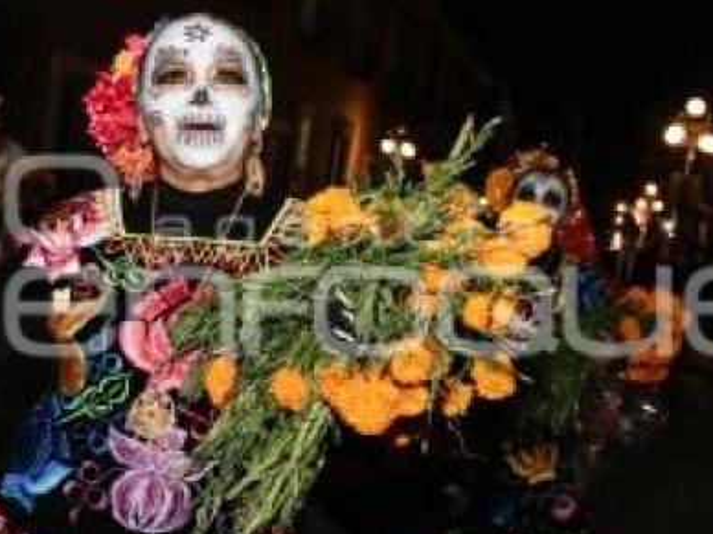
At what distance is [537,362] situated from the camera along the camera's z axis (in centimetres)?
552

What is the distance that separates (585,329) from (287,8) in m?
28.0

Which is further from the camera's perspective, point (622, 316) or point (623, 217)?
point (623, 217)

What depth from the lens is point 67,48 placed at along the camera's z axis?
22.1 m

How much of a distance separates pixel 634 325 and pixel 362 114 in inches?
1372

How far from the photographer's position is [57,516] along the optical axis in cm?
284

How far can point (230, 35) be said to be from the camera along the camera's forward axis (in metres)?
3.20

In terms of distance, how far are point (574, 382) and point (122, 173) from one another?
8.42 ft

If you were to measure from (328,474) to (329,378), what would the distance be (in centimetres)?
339

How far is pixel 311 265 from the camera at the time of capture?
273cm

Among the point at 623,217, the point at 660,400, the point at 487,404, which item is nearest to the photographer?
the point at 487,404

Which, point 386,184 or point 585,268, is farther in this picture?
point 585,268

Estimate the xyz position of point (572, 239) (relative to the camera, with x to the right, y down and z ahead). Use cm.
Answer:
(76, -10, 606)

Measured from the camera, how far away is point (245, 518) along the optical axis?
2770 millimetres

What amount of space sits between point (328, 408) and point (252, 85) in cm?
79

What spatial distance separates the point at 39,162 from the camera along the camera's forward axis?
1051cm

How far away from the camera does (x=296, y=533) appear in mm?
3046

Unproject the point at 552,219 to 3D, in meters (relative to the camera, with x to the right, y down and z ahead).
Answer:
(0.34, -0.08, 2.98)

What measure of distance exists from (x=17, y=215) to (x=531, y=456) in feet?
15.4

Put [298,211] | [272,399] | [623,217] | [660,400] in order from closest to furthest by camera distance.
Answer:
[272,399], [298,211], [660,400], [623,217]

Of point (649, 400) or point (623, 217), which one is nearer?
point (649, 400)

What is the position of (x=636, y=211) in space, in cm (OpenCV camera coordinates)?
(729, -145, 4513)

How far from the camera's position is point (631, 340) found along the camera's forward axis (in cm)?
617
